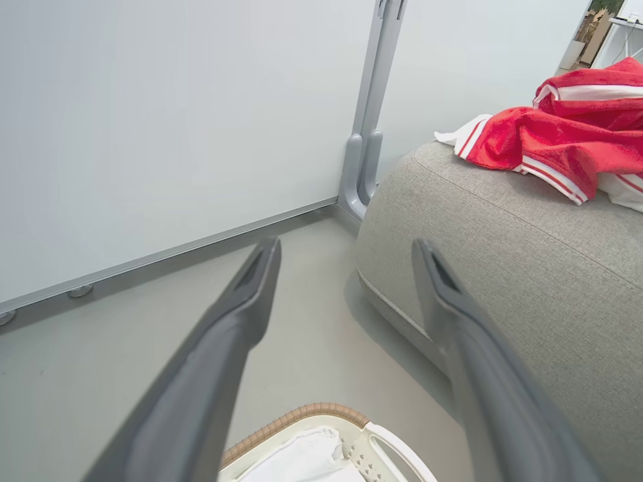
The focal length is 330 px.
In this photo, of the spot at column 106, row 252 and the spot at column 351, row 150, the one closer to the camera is the spot at column 106, row 252.
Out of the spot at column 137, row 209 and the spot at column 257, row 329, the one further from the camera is the spot at column 137, row 209.
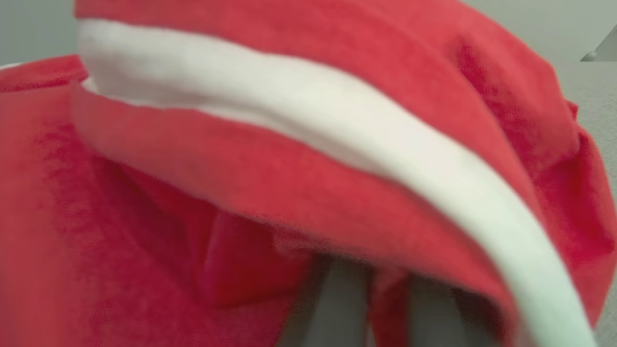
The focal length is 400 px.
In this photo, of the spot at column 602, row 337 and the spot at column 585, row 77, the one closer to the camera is the spot at column 602, row 337.
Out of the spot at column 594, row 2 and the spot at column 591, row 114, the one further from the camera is the spot at column 594, row 2.
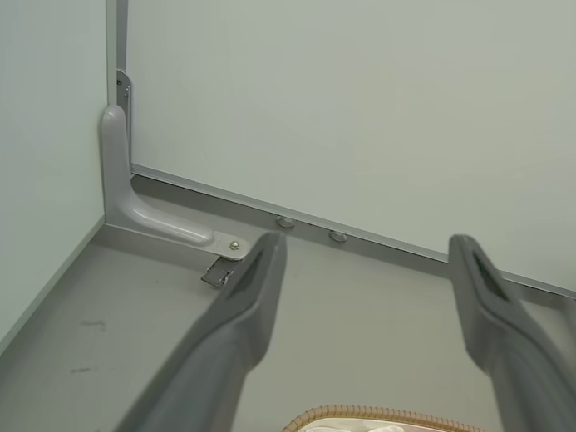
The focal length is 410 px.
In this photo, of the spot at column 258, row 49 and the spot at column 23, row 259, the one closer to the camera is the spot at column 23, row 259.
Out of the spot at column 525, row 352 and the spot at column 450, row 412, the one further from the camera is the spot at column 450, row 412.
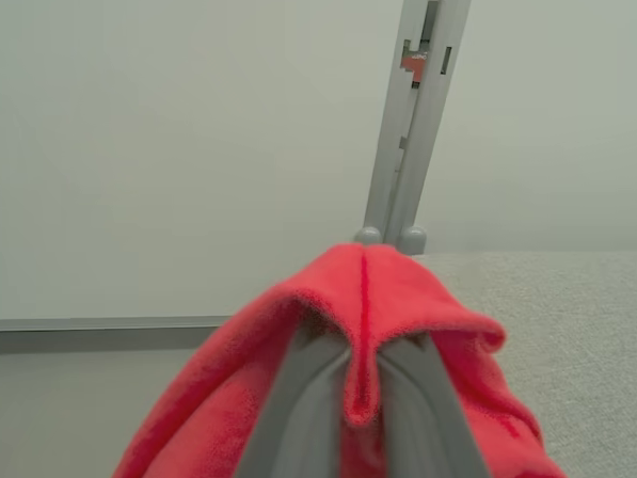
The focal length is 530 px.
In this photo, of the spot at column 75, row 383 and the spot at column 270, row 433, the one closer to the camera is the spot at column 270, row 433.
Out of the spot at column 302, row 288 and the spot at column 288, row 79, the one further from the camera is the spot at column 288, row 79.
